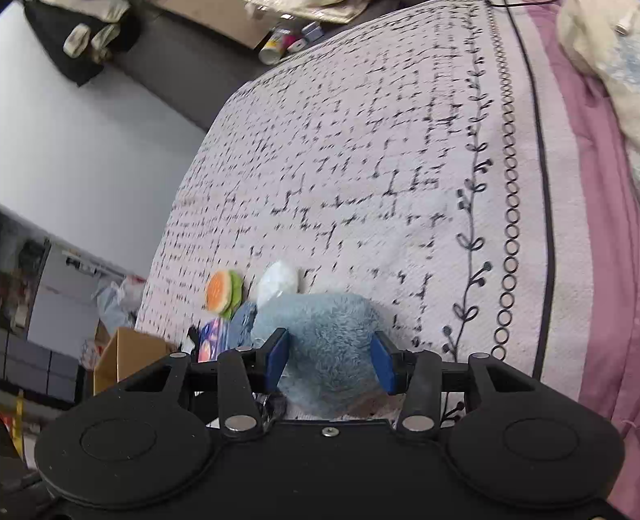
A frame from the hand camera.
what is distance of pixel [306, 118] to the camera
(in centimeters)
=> 39.0 cm.
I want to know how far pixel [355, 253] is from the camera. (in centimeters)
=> 23.7 cm.
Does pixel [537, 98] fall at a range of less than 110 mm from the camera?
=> No.
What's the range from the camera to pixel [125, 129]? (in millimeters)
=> 1213 mm.
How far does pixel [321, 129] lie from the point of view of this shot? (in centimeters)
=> 35.4 cm.
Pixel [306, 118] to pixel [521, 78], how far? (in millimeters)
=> 284 mm.
